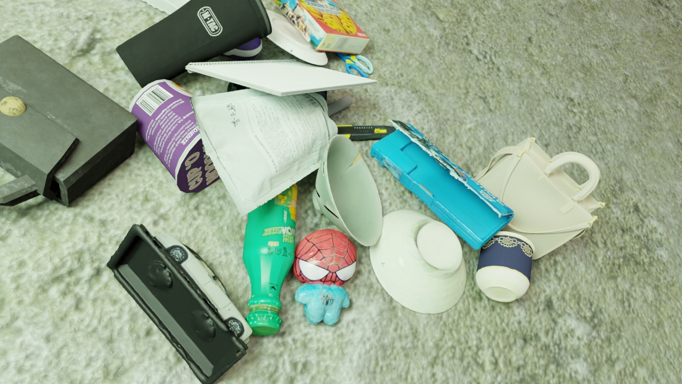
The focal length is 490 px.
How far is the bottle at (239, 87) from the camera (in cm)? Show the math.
Edge pixels: (227, 86), (327, 96)
Real size ≈ 16.2 cm
Size in pixels = √((327 − 227)² + (96 − 86)²) = 100 px
Distance = focal length × real size / size in pixels = 490 × 16.2 / 100 = 79.4 cm
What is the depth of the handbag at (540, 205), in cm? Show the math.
Edge pixels: (503, 147), (558, 247)
Real size ≈ 19.2 cm
Size in pixels = √((558 − 503)² + (247 − 147)²) = 114 px
Distance = focal length × real size / size in pixels = 490 × 19.2 / 114 = 82.5 cm
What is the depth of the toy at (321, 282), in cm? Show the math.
Edge pixels: (330, 229), (314, 324)
Real size ≈ 13.2 cm
Size in pixels = √((330 − 314)² + (324 − 229)²) = 96 px
Distance = focal length × real size / size in pixels = 490 × 13.2 / 96 = 67.4 cm
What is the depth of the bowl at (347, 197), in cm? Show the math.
Edge pixels: (327, 145), (375, 244)
Real size ≈ 16.4 cm
Size in pixels = √((375 − 327)² + (244 − 145)²) = 110 px
Distance = focal length × real size / size in pixels = 490 × 16.4 / 110 = 73.1 cm
